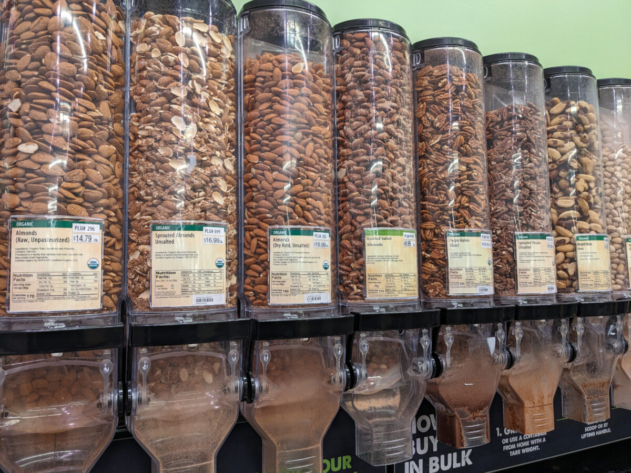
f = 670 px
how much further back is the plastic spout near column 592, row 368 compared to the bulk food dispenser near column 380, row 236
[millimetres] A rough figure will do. The extra depth of the plastic spout near column 592, row 368 over the bulk food dispenser near column 380, row 236 is 293 millimetres.
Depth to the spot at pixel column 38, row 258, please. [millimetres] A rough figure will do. Measured from the camera, the spot at pixel column 38, row 258 is 929 millimetres away.
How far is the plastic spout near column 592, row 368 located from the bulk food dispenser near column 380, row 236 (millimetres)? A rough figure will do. The direct distance between the plastic spout near column 592, row 368 and the bulk food dispenser near column 380, row 236 works out to 637 millimetres.
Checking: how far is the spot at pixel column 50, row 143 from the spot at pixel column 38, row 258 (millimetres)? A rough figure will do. The distance from the spot at pixel column 50, row 143 to the spot at pixel column 38, row 258 is 167 millimetres.
